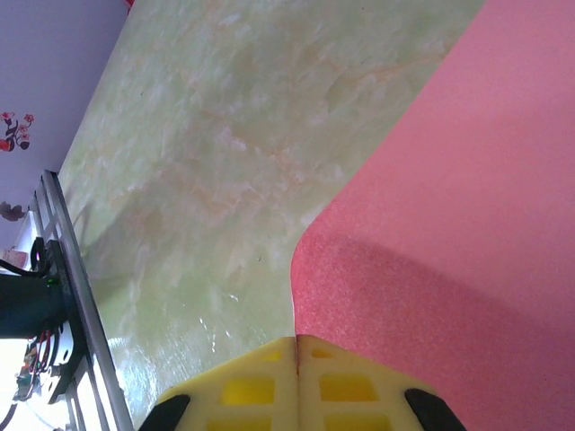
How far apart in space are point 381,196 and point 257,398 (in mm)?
96

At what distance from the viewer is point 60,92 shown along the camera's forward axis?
0.543 metres

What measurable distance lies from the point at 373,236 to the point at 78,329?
299mm

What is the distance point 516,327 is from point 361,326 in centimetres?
5.2

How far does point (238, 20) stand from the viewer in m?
0.268

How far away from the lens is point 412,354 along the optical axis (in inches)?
4.68

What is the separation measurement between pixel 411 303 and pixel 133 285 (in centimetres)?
22.6

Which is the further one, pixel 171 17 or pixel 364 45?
pixel 171 17

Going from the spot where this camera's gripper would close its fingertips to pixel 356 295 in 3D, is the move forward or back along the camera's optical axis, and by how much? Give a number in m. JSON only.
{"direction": "forward", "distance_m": 0.047}

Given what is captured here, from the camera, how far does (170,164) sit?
0.931ft

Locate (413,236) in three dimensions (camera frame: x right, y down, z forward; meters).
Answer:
(0.046, 0.008, 0.130)

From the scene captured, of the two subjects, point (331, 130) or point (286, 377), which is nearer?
point (286, 377)

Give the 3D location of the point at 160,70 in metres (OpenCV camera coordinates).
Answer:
(-0.131, -0.147, 0.351)

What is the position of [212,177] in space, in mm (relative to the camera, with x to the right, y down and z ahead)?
(-52, -26, 237)

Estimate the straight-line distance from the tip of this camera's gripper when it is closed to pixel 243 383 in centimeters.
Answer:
2.4

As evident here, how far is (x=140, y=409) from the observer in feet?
0.741

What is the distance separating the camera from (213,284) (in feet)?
0.681

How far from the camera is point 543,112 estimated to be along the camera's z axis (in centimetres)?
11.2

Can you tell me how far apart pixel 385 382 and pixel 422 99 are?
0.118 metres

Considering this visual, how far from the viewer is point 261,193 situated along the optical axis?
0.198m

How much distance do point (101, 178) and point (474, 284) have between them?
1.292 ft

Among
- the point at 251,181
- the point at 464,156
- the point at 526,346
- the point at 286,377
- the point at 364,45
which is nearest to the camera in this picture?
the point at 286,377

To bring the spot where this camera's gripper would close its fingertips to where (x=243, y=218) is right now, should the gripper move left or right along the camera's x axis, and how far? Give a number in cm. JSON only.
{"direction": "left", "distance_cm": 2.8}

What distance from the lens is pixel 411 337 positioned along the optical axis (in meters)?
0.121

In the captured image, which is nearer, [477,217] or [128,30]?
[477,217]

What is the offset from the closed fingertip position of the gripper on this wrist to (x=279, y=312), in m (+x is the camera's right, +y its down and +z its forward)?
(-0.007, 0.010, 0.075)

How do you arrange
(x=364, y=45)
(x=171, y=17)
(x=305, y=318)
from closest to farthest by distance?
1. (x=305, y=318)
2. (x=364, y=45)
3. (x=171, y=17)
